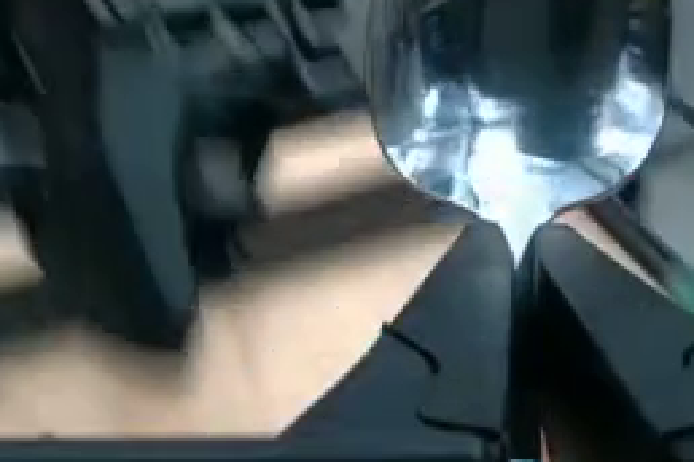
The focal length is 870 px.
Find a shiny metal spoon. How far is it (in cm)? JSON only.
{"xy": [517, 22], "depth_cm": 11.0}
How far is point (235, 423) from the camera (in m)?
0.552
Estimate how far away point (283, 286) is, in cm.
66.5
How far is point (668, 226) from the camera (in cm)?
207.1
